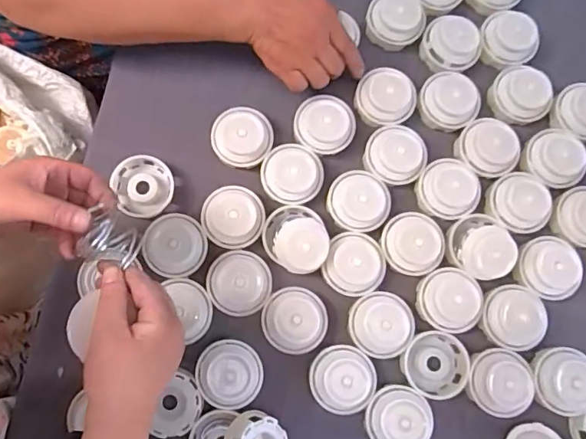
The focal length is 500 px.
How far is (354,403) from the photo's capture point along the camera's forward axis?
0.462 metres

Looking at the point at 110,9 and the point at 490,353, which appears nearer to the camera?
the point at 110,9

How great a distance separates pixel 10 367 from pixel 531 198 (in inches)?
22.92

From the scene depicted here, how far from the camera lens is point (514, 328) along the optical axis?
50.0cm

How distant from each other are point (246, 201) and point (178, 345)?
0.627 ft

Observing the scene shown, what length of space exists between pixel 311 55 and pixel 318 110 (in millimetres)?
54

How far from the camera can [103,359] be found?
303 millimetres

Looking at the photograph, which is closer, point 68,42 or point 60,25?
point 60,25

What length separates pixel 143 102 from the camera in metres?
0.507

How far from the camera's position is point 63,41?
602mm

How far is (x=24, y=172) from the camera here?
1.125 ft

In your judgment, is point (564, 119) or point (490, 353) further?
point (564, 119)

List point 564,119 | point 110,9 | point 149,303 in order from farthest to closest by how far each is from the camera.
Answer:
1. point 564,119
2. point 110,9
3. point 149,303

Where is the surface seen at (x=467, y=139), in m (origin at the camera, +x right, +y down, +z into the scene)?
(0.175, -0.081, 0.536)

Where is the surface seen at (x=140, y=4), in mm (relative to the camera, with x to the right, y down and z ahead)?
(-134, -189, 426)

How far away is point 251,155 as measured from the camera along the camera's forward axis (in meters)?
0.492

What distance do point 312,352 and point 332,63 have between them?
0.280 m

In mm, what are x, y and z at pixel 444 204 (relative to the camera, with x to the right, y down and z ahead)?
(148, -14, 520)

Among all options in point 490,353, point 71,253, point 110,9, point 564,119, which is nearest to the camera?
point 71,253

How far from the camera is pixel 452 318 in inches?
19.43

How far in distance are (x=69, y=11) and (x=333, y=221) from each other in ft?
1.043

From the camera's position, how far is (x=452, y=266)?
1.698 feet

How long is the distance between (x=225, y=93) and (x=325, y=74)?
0.342 feet
